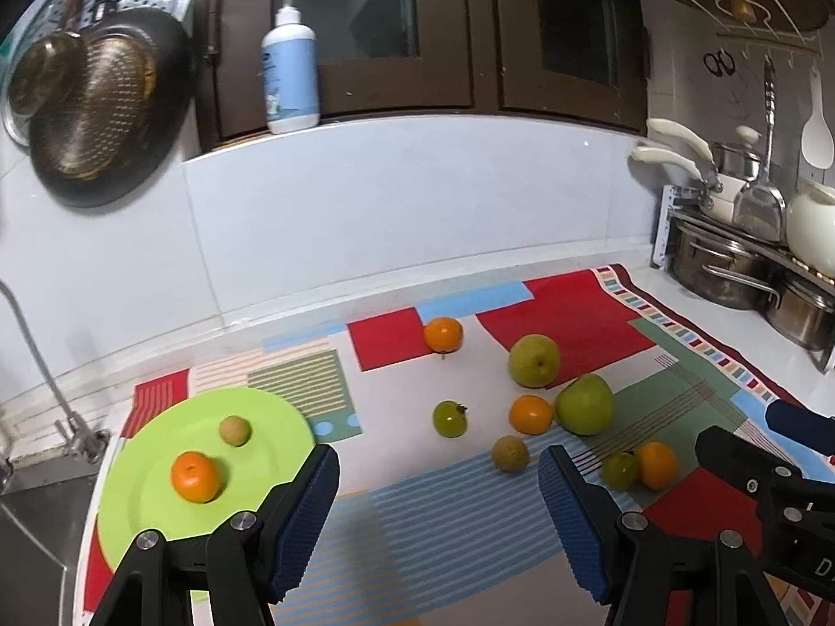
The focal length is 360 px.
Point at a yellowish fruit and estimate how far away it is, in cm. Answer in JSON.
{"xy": [508, 455], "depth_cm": 24.7}
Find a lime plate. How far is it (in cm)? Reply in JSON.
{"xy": [142, 462], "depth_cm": 24.3}
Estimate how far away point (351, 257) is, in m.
0.41
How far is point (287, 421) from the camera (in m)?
0.29
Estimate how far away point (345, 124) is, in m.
0.32
